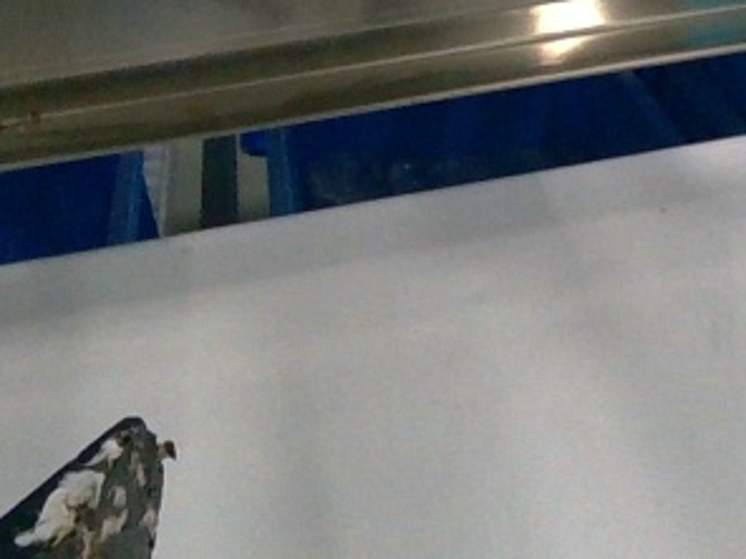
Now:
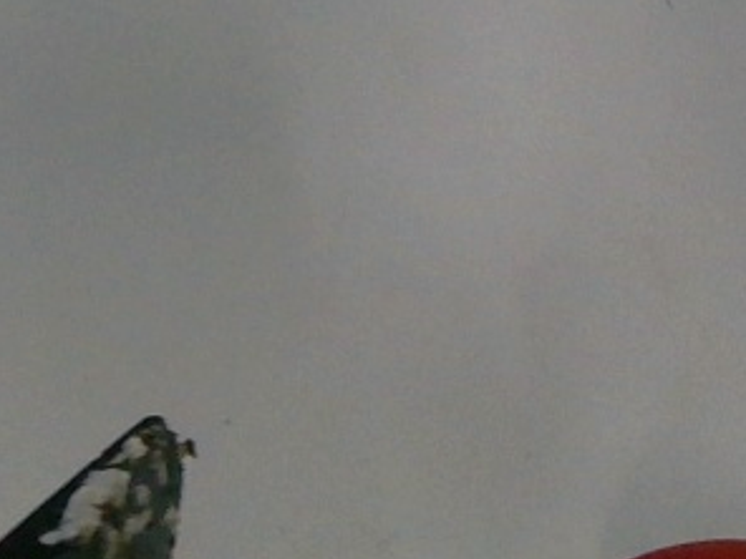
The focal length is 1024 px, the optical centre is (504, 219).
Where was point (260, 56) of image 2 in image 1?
[432, 521]
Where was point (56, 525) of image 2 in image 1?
on the gripper
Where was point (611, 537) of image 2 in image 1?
out of view
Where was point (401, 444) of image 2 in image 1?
out of view
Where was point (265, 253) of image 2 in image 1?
out of view
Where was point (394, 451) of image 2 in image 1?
out of view
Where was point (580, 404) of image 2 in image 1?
out of view
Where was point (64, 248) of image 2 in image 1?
out of view
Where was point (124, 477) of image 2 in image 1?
on the gripper
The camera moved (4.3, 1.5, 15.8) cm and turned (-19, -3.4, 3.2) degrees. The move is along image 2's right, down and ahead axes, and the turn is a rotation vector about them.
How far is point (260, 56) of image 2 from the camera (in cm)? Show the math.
In image 1: (432, 521)
Lens distortion: small
Without the rotation = (432, 521) rotated by (19, 3.4, -3.2) degrees = (502, 175)
Disparity in x = 502 - 260 = 242 px
Pixels from centre = 502 - 504 = -2 px
Depth = (focal length * move right - pixels from centre * move ahead) / disparity = (1024 * 4.3 - (-2) * 15.8) / 242 = (4403.2 - (-31.6)) / 242 = 4434.8 / 242 = 18.3 cm
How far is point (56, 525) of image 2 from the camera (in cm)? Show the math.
In image 1: it moves with the camera, so can't triangulate
Estimated depth ≈ 7.8 cm
